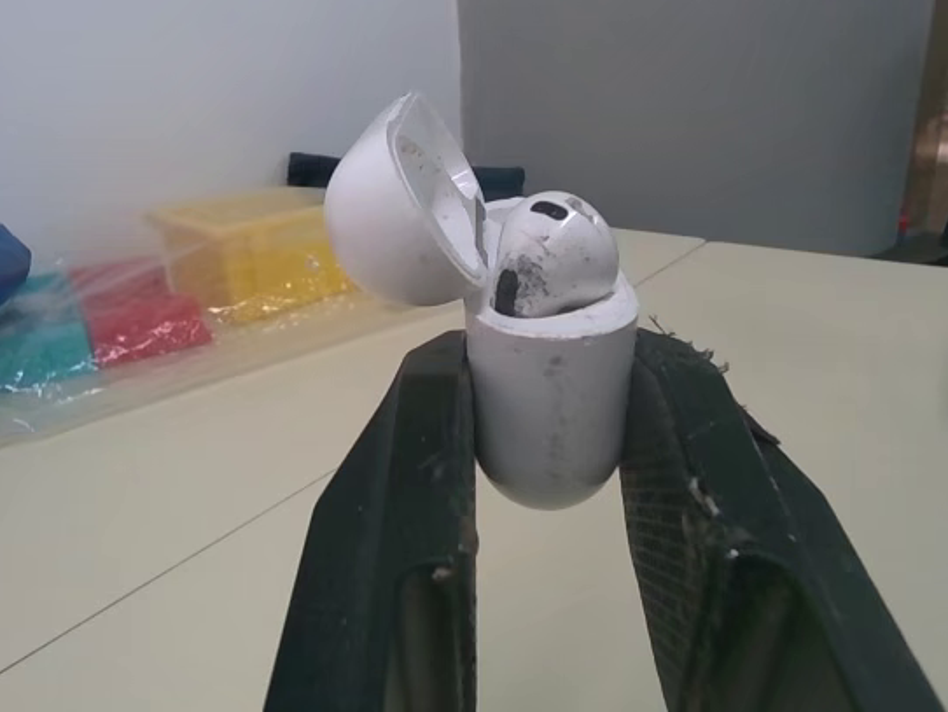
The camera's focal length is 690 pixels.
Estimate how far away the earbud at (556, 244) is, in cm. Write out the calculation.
Real span ≈ 1.4 cm
Edges: (556, 193), (556, 314)
Span in the image = 314 - 193 = 121 px
Depth = focal length · real span / span in the image = 690 · 1.4 / 121 = 8.0 cm
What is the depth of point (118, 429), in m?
0.355
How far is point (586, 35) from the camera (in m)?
0.841
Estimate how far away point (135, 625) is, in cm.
22.5
